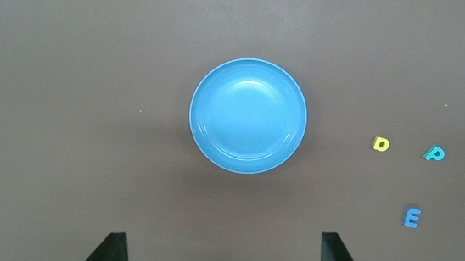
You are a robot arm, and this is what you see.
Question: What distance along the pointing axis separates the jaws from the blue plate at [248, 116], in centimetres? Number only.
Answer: 41.0

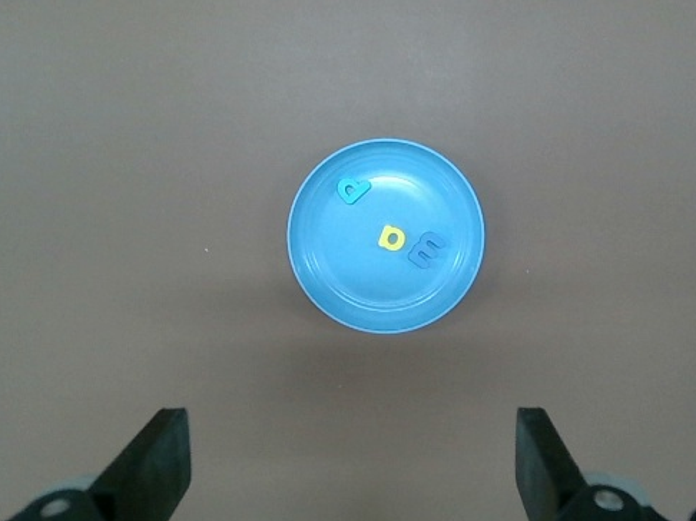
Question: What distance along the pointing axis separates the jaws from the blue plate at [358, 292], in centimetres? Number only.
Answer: 40.9

